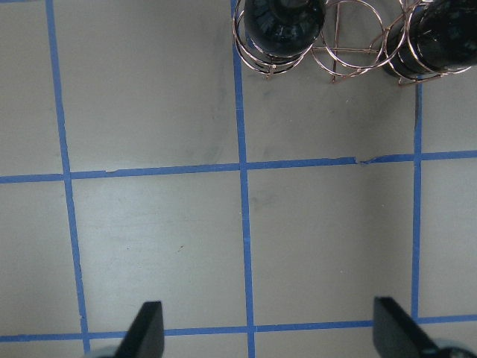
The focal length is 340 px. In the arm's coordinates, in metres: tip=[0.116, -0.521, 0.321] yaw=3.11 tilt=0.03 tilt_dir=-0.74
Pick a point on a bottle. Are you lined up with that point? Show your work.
Bottle: pixel (282, 27)
Going straight down, the gripper lands at: (254, 203)
Error right in the picture ~ 0.022 m
Error up in the picture ~ 0.175 m
Picture right, in the arm's axes = (cos(yaw), sin(yaw)) = (cos(3.11), sin(3.11)) = (-1.000, 0.032)
Picture up, in the arm's axes = (-sin(yaw), cos(yaw)) = (-0.032, -1.000)
Move = error right * picture right + error up * picture up = 0.022 * (-1.000, 0.032) + 0.175 * (-0.032, -1.000) = (-0.028, -0.174) m
New position = tip + move = (0.116, -0.521) + (-0.028, -0.174) = (0.088, -0.695) m
Distance to move = sqrt((-0.028)**2 + (-0.174)**2) = 0.176 m
Lined up (within 0.02 m)? 0.176 >= 0.02, so no
